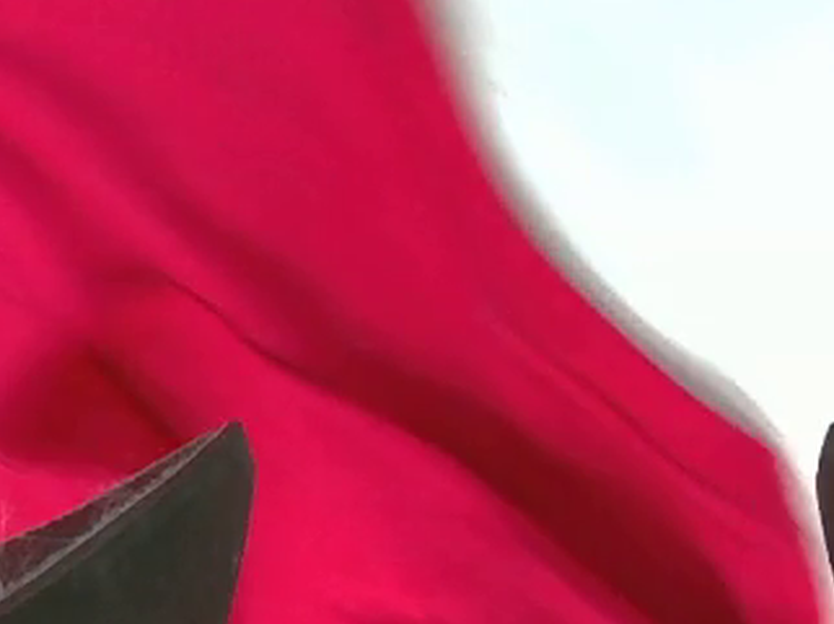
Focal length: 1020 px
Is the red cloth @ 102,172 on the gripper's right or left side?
Left, that's it.
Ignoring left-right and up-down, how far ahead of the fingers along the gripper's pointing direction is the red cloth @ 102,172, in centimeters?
The red cloth @ 102,172: 12.2 cm.
